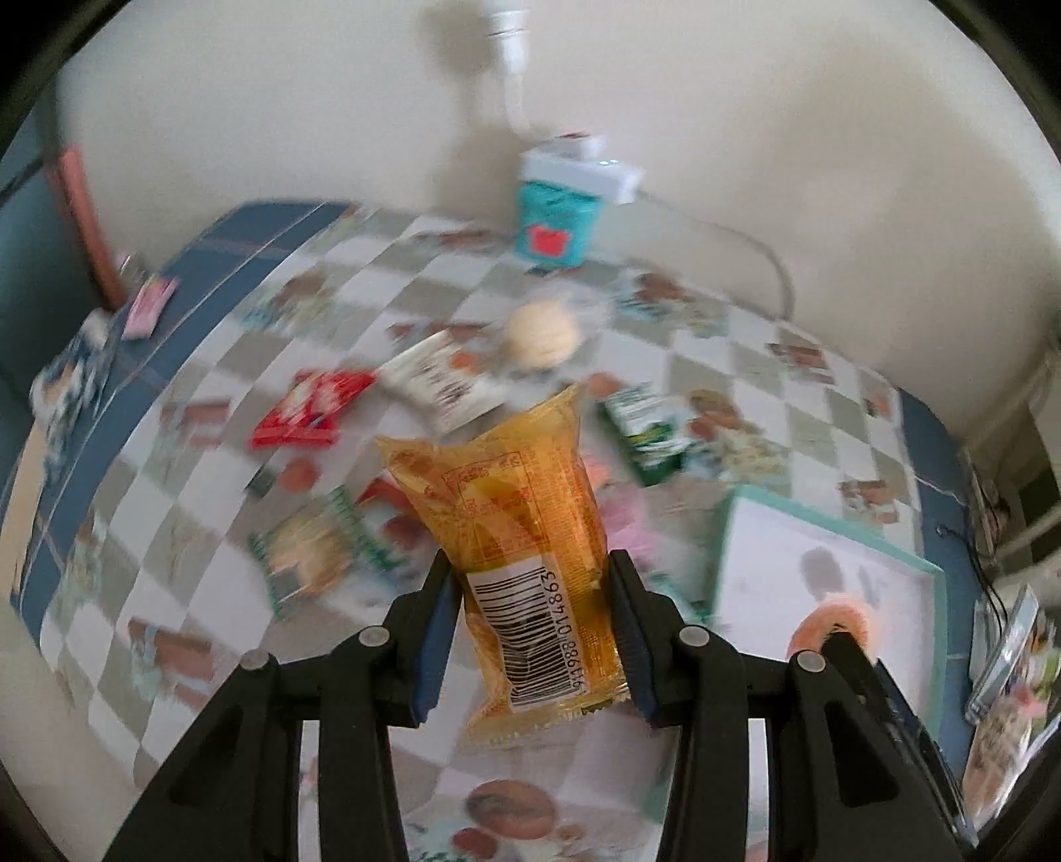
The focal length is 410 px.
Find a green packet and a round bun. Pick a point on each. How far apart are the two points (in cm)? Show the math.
Green packet: at (647, 428), depth ≈ 27.9 cm
Round bun: at (541, 332), depth ≈ 30.1 cm
Gap across the image ≈ 10.5 cm
Depth gap = 30.1 - 27.9 = 2.2 cm
Distance = √(gap across the image² + depth gap²) = √(10.5² + 2.2²) = 10.7 cm
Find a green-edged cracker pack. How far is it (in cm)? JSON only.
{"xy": [315, 551], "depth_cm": 21.1}
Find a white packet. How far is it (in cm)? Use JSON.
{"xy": [445, 388], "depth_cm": 28.6}
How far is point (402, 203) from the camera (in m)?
0.463
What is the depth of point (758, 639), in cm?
22.8
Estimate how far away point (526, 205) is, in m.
0.360
